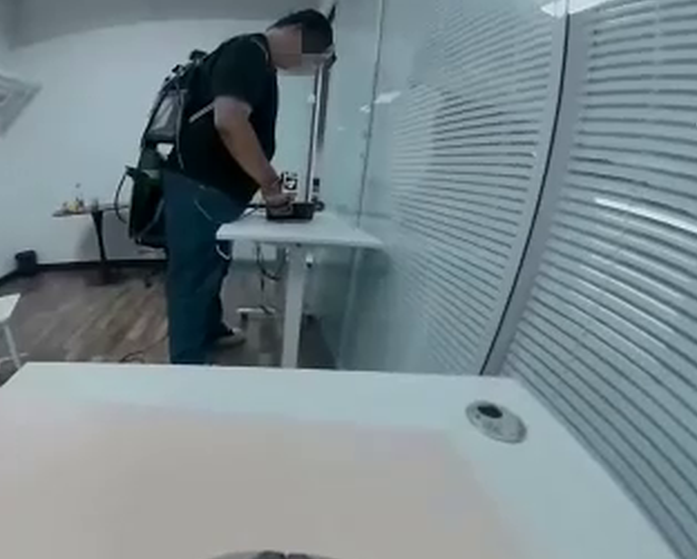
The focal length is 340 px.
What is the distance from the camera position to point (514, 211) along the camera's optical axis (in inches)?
27.30

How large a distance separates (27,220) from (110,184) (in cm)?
112.0

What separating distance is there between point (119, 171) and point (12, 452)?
388.8 cm

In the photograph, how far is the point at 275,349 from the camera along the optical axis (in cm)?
199.0

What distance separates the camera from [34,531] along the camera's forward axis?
4.17 inches

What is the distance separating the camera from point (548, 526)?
193mm

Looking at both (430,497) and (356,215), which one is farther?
(356,215)

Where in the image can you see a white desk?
(318, 229)

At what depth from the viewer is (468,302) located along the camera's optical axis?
0.812 metres

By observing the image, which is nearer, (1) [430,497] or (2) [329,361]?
(1) [430,497]

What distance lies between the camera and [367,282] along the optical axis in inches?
60.63

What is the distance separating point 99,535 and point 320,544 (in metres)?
0.135

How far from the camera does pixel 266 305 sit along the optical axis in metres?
2.499

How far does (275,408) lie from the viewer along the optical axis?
27.7 centimetres

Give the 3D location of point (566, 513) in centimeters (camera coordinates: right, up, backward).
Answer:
(18.4, -16.7, -20.8)

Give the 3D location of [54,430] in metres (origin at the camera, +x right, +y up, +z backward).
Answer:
(-0.236, -0.107, -0.188)

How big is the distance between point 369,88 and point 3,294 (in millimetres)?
3793
